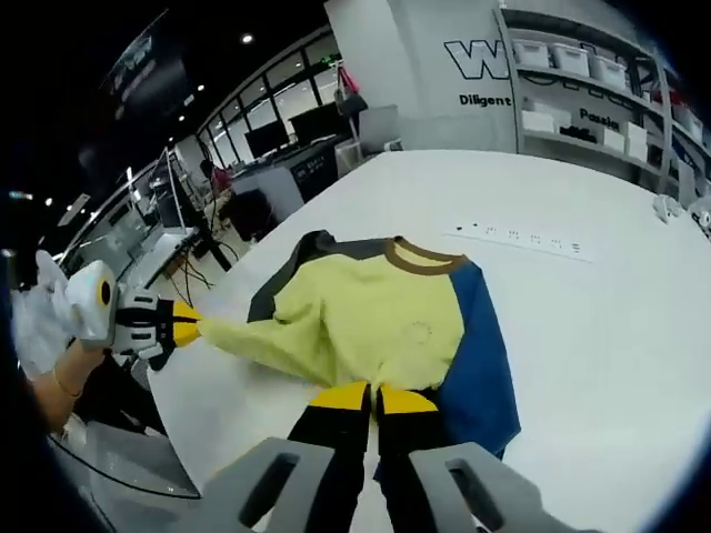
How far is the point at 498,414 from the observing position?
0.16 meters

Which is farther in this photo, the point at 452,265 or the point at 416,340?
the point at 452,265

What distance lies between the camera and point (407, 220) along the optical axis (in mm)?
465

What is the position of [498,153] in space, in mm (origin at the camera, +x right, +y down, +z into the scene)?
(491, -475, 701)

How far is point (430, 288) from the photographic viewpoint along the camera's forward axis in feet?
1.02

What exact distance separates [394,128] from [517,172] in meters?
1.63

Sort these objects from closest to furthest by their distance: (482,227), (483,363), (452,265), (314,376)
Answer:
(483,363), (314,376), (452,265), (482,227)

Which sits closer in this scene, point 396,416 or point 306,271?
point 396,416

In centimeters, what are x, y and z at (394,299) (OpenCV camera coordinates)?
(3.5, 2.8, 31.2)

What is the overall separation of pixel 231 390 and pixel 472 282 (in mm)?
371

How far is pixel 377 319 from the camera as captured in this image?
0.29 meters

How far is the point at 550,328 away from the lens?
217 mm

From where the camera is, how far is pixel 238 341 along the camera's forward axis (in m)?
0.22

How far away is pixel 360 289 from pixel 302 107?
13.009ft

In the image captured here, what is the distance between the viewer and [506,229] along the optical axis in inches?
14.56

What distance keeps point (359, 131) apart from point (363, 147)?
214mm

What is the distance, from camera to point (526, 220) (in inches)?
14.73

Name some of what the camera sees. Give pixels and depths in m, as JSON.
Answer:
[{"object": "shirt", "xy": [367, 317], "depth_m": 0.292}, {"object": "collar", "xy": [420, 257], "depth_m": 0.367}]
